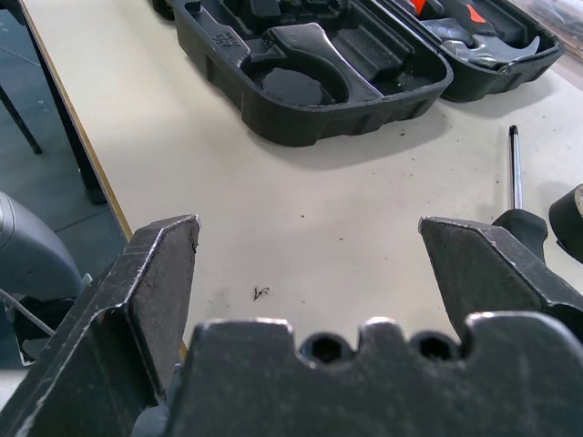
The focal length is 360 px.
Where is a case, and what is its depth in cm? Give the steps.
Location: (301, 81)
Endpoints: (203, 72), (452, 72)
Span in the image = 452 − 203 = 249 px
True span ≈ 14.0 cm
Distance = focal length × true span ÷ span in the image = 360 × 14.0 ÷ 249 = 20.2 cm
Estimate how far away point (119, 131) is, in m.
0.17
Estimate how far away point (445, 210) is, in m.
0.18
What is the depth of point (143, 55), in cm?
21.0
